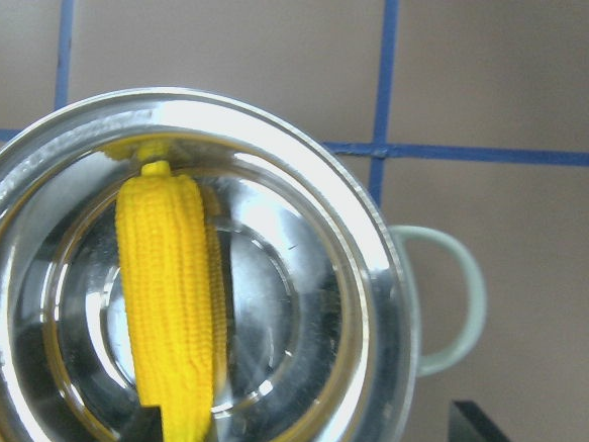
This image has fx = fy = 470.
Measured from the fingertips, the corn at column 166, row 242 is 5.4 inches away.
Taken left-right from the claw, the lid is located 5.8 inches left.
Counting only the direction the gripper points, the lid is ahead of the jaw tips by 4.4 inches.
